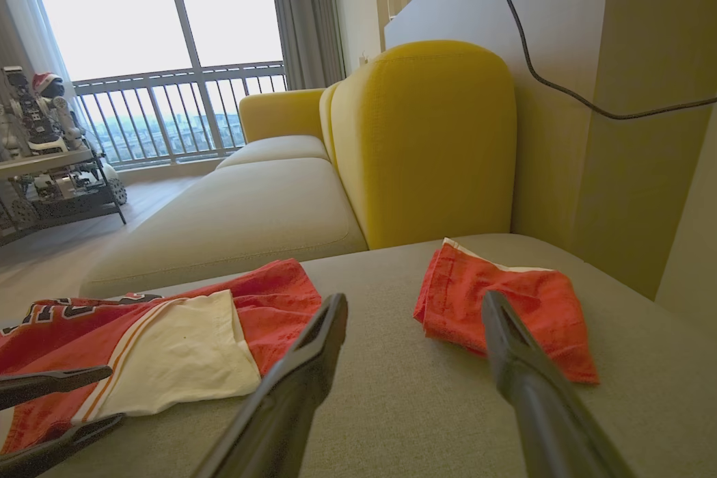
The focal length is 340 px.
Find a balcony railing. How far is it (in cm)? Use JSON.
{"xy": [160, 115], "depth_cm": 281.0}
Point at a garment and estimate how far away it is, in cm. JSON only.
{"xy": [461, 275], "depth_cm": 34.6}
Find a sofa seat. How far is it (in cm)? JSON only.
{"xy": [264, 213], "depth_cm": 79.9}
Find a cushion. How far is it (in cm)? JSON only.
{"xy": [711, 431], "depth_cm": 22.1}
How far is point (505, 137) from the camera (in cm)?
55.8
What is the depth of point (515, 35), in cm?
55.9
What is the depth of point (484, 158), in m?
0.570
